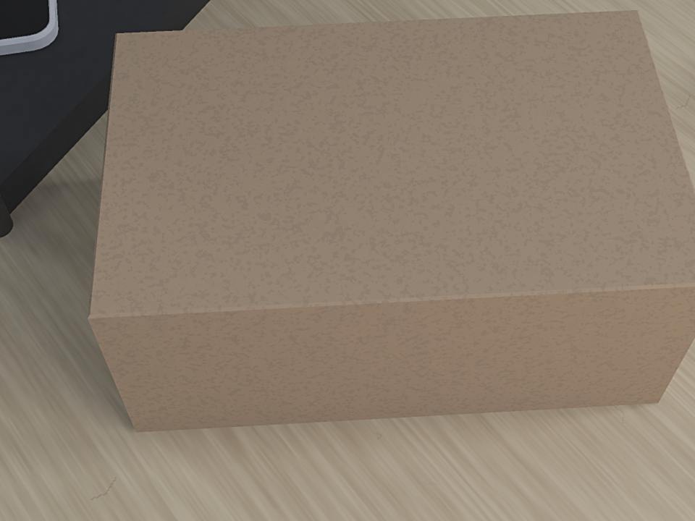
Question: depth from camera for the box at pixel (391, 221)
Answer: 0.305 m

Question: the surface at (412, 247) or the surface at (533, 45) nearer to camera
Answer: the surface at (412, 247)

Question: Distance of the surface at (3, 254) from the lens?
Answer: 0.394 m

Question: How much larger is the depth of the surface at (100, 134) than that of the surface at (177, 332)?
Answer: 0.131 m

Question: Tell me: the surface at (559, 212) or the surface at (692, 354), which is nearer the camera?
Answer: the surface at (559, 212)

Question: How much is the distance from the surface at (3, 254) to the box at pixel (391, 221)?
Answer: 0.172 m

